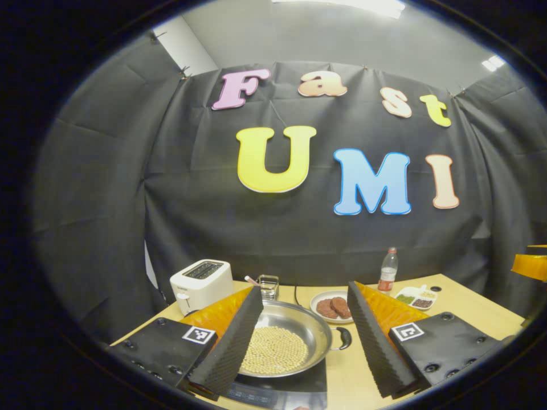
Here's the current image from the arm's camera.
3D distance between the surface at (248, 260) and the surface at (173, 173): 60cm
depth to the surface at (212, 270): 55cm
the surface at (248, 260) depth value: 77cm
